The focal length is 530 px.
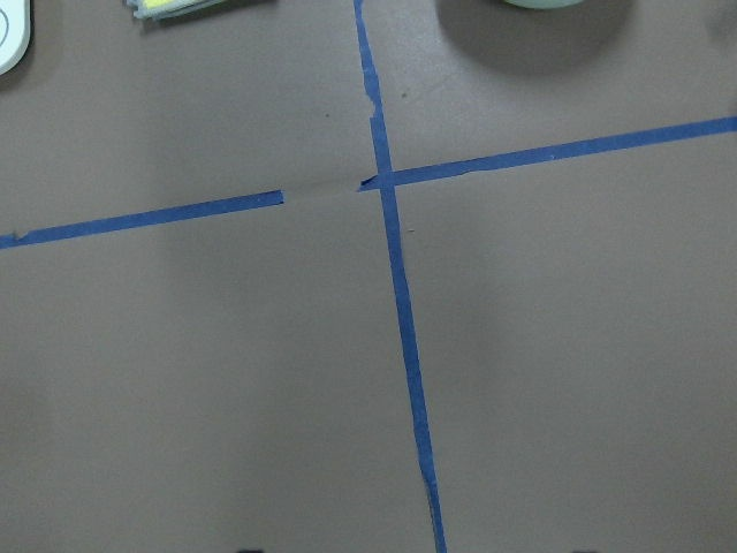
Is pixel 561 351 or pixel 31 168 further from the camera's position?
pixel 31 168

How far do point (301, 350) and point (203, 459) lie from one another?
0.097m

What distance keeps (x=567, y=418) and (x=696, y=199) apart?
0.165 meters

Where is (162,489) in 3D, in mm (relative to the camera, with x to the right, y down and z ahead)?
(-138, 143, 354)

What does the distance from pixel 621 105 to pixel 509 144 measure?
0.257 feet

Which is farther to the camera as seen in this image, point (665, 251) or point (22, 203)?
point (22, 203)

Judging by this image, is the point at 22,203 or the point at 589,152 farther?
the point at 22,203

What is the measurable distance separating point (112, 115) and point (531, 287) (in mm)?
317

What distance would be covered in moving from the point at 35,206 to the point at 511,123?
13.36 inches

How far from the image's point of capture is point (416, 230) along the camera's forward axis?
0.358 metres

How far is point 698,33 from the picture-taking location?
0.356 metres

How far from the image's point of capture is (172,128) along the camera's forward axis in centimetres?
37.7

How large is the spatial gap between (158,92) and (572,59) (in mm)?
290

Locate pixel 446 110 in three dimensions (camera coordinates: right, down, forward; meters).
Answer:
(0.052, -0.113, 0.364)

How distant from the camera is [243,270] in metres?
0.364

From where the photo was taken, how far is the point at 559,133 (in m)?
0.357

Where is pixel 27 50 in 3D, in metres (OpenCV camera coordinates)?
(-0.253, -0.166, 0.391)

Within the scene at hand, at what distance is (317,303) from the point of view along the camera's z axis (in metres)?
0.358

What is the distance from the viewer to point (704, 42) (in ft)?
1.166

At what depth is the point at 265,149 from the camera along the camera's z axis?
1.215ft

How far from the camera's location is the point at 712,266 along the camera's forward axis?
342 millimetres
